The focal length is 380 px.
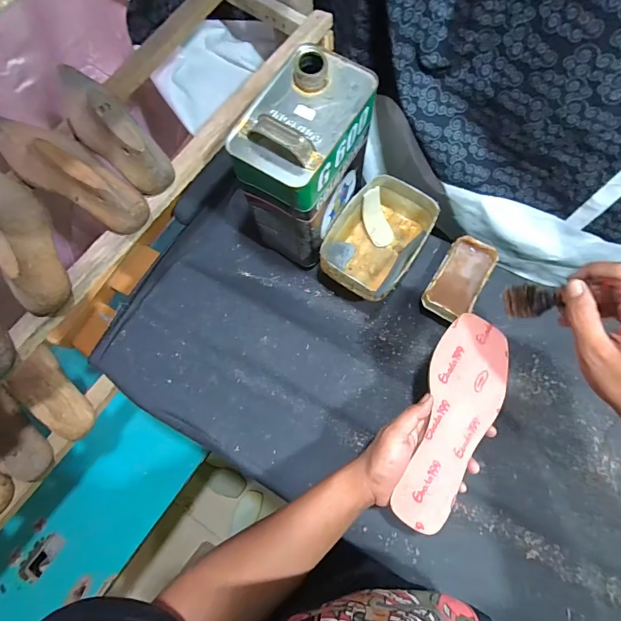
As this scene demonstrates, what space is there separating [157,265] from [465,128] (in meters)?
0.563

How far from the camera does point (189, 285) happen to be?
0.610 m

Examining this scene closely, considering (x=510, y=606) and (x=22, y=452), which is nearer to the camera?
(x=510, y=606)

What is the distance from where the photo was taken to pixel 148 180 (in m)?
0.437

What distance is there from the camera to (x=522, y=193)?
0.680m

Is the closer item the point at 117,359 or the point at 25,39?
the point at 117,359

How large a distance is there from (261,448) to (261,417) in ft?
0.140

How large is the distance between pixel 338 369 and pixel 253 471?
0.186m

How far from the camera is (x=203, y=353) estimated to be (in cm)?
57.7

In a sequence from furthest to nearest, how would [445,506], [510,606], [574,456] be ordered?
[574,456]
[510,606]
[445,506]

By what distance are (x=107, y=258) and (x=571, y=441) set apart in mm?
660

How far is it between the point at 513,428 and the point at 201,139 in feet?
1.899

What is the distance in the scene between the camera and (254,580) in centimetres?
35.8

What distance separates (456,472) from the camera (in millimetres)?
414

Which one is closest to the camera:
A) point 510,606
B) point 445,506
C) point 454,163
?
point 445,506

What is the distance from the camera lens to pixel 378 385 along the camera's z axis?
0.552 m

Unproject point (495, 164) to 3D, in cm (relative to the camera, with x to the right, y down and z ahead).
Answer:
(32.3, -25.4, 66.0)

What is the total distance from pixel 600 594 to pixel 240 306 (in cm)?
60.6

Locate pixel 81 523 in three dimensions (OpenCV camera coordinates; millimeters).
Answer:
(-481, 449, 798)

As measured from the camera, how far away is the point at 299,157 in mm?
392

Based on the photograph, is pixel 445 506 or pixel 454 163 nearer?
pixel 445 506

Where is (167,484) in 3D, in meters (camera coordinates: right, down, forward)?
(-0.287, 0.351, 0.763)

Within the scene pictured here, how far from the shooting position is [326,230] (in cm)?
54.9
